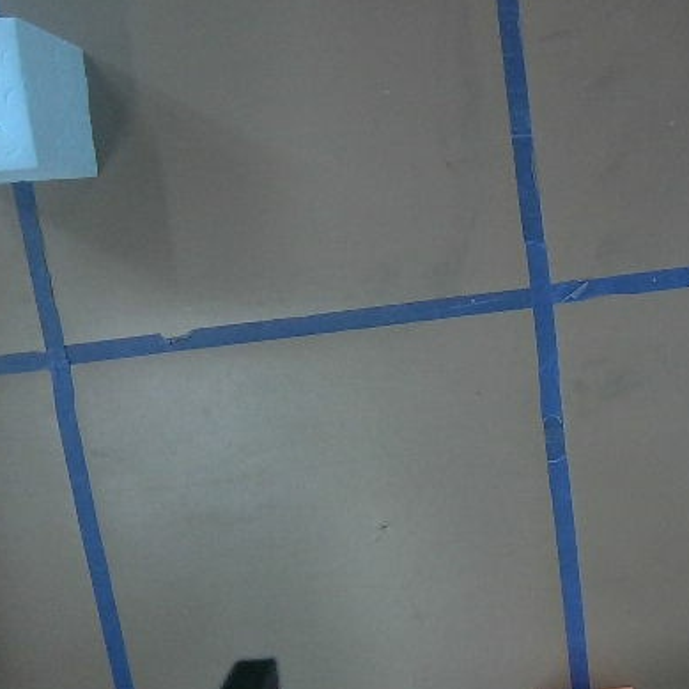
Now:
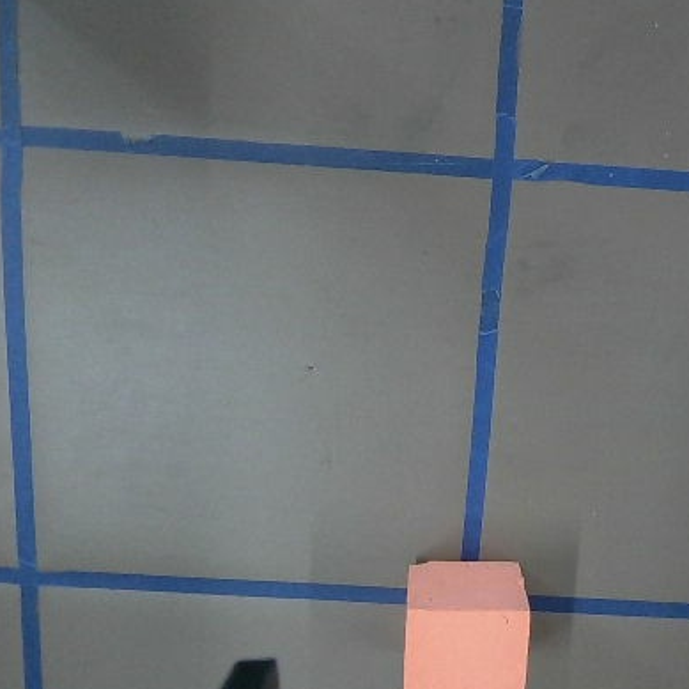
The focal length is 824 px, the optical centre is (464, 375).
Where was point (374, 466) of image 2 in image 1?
[466, 614]
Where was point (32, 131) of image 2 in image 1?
[76, 349]
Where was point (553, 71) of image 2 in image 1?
[574, 190]
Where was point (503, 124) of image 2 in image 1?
[534, 252]
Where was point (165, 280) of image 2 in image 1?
[227, 467]
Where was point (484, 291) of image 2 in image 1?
[545, 420]
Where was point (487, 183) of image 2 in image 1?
[528, 312]
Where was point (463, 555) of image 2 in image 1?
[573, 688]
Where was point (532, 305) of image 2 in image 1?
[597, 425]
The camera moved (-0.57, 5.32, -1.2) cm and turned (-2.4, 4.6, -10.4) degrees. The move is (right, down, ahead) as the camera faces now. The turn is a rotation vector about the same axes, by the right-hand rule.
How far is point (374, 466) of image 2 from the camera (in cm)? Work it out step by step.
Same point in image 1: (466, 614)
Lens distortion: small
With the camera's turn undone = (466, 614) rotated by (2.4, -4.6, 10.4) degrees = (361, 569)
Parallax in y = 569 − 466 = 103 px
Pixels from centre = 569 − 375 = 194 px
Depth = (focal length × move down − pixels from centre × move ahead) ÷ parallax = (824 × 5.32 − 194 × (-1.2)) ÷ 103 = (4383.68 − (-232.8)) ÷ 103 = 4616.48 ÷ 103 = 44.8 cm
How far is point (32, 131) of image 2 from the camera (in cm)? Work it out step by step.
Same point in image 1: (76, 349)
Lens distortion: small
With the camera's turn undone = (76, 349) rotated by (2.4, -4.6, 10.4) degrees = (5, 234)
Parallax in y = 234 − 131 = 103 px
Pixels from centre = 234 − 375 = -141 px
Depth = (focal length × move down − pixels from centre × move ahead) ÷ parallax = (824 × 5.32 − (-141) × (-1.2)) ÷ 103 = (4383.68 − 169.2) ÷ 103 = 4214.48 ÷ 103 = 40.9 cm
